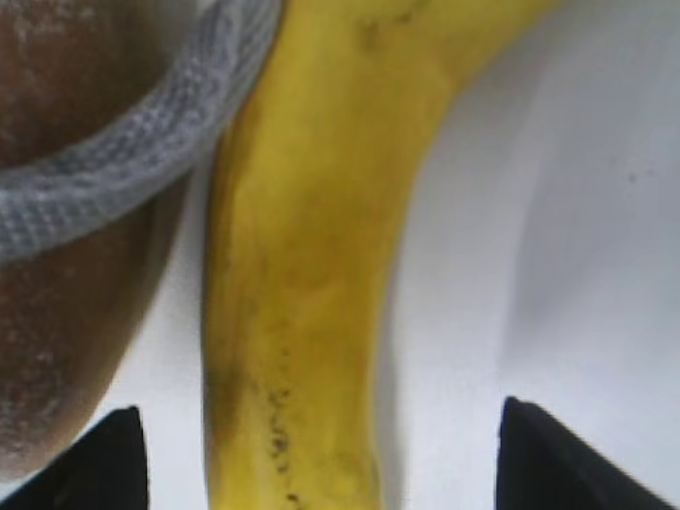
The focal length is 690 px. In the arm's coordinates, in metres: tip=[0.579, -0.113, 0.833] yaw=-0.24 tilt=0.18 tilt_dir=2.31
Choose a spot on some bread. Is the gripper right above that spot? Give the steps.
Bread: pixel (2, 307)
Where the gripper would land: (321, 443)
Error right in the picture ≈ -0.043 m
Error up in the picture ≈ 0.031 m
Picture right, in the arm's axes = (cos(yaw), sin(yaw)) = (cos(-0.24), sin(-0.24)) = (0.971, -0.238)
Picture up, in the arm's axes = (-sin(yaw), cos(yaw)) = (0.238, 0.971)
Move = error right × picture right + error up × picture up = -0.043 × (0.971, -0.238) + 0.031 × (0.238, 0.971) = (-0.034, 0.040) m
Target = tip + move = (0.579, -0.113) + (-0.034, 0.040) = (0.545, -0.073) m
Distance to move = √((-0.034)² + 0.040²) = 0.052 m
Lined up (within 0.02 m)? 0.052 ≥ 0.02, so no
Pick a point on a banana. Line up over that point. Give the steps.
Banana: pixel (296, 349)
Where the gripper would land: (321, 443)
Error right in the picture ≈ -0.005 m
Error up in the picture ≈ 0.018 m
Picture right, in the arm's axes = (cos(yaw), sin(yaw)) = (cos(-0.24), sin(-0.24)) = (0.971, -0.238)
Picture up, in the arm's axes = (-sin(yaw), cos(yaw)) = (0.238, 0.971)
Move = error right × picture right + error up × picture up = -0.005 × (0.971, -0.238) + 0.018 × (0.238, 0.971) = (-0.001, 0.019) m
Target = tip + move = (0.579, -0.113) + (-0.001, 0.019) = (0.578, -0.094) m
Distance to move = √((-0.001)² + 0.019²) = 0.019 m
Already lined up (within 0.02 m)? 0.019 < 0.02, so yes
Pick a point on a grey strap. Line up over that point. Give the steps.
Grey strap: pixel (72, 187)
Where the gripper would land: (321, 443)
Error right in the picture ≈ -0.024 m
Error up in the picture ≈ 0.051 m
Picture right, in the arm's axes = (cos(yaw), sin(yaw)) = (cos(-0.24), sin(-0.24)) = (0.971, -0.238)
Picture up, in the arm's axes = (-sin(yaw), cos(yaw)) = (0.238, 0.971)
Move = error right × picture right + error up × picture up = -0.024 × (0.971, -0.238) + 0.051 × (0.238, 0.971) = (-0.011, 0.055) m
Target = tip + move = (0.579, -0.113) + (-0.011, 0.055) = (0.568, -0.058) m
Distance to move = √((-0.011)² + 0.055²) = 0.056 m
Already lined up (within 0.02 m)? 0.056 ≥ 0.02, so no
